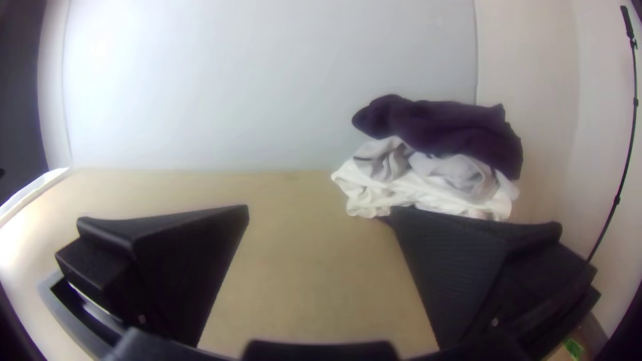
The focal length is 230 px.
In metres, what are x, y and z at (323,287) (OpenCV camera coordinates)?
(0.002, 0.153, 0.232)

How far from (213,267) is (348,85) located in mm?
609

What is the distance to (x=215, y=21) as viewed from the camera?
0.543 m

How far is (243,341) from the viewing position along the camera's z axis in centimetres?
15.5

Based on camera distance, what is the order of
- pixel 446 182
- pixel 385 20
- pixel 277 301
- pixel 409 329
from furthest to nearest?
pixel 385 20
pixel 446 182
pixel 277 301
pixel 409 329

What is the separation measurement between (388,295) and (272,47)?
619mm

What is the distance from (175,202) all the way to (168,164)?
0.357m

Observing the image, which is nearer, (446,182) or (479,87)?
(446,182)

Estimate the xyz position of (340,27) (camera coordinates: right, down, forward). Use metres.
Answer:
(0.054, -0.351, 0.573)

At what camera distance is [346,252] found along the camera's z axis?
290 millimetres

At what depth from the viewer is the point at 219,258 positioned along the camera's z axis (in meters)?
0.074

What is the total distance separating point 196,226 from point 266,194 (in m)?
0.395

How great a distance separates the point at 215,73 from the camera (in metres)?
0.590

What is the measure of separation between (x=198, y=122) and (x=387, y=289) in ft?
2.159

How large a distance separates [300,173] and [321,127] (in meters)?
0.167

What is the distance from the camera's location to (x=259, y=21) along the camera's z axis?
21.79 inches

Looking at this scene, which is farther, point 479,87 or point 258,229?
point 479,87

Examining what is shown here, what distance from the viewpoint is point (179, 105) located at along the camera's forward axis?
609mm

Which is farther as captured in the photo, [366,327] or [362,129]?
[362,129]

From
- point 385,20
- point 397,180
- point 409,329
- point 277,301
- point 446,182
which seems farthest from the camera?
point 385,20

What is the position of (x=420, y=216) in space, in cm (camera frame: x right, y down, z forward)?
(3.7, 2.4, 7.8)

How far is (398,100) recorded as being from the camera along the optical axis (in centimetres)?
28.7

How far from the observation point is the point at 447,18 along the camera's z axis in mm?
567
